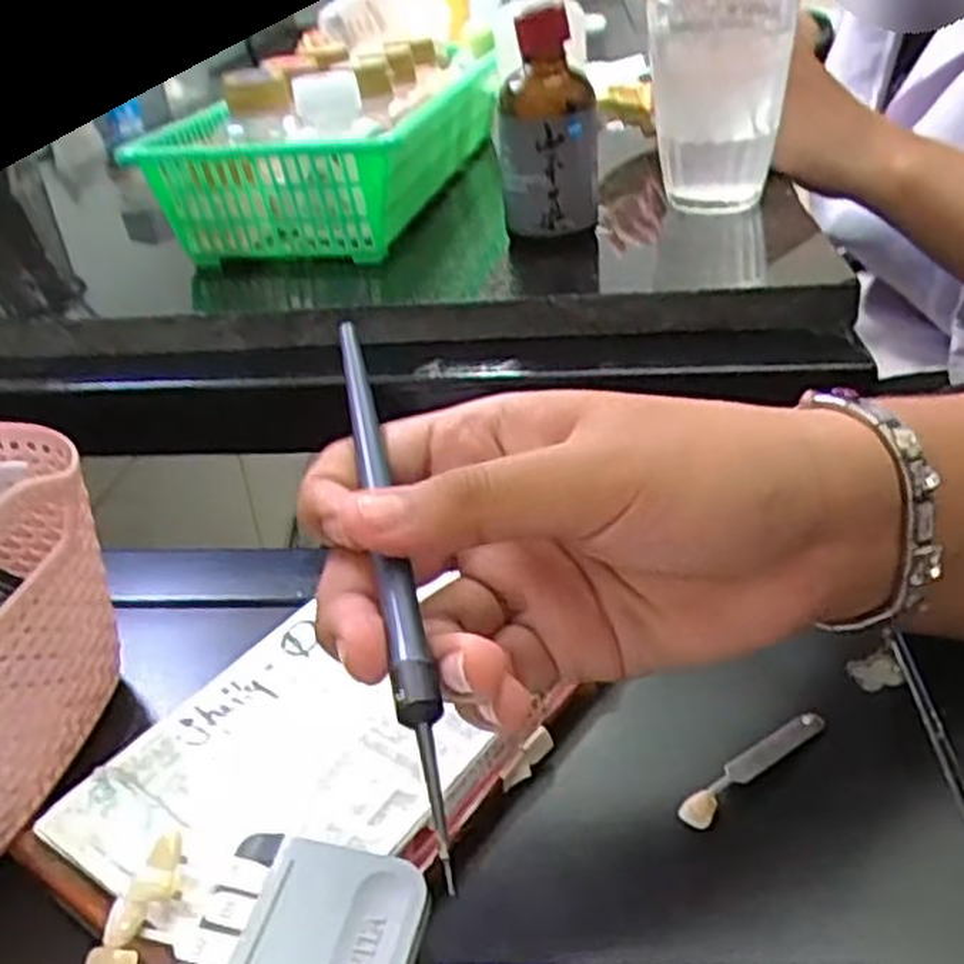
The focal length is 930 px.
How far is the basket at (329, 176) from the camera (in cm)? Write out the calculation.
Endpoints: (115, 157), (496, 90)
True span ≈ 21.1 cm
Span in pixels = sqrt((496 - 115)^2 + (157 - 90)^2) = 387 px
Depth = focal length * true span / span in pixels = 930 * 21.1 / 387 = 50.7 cm
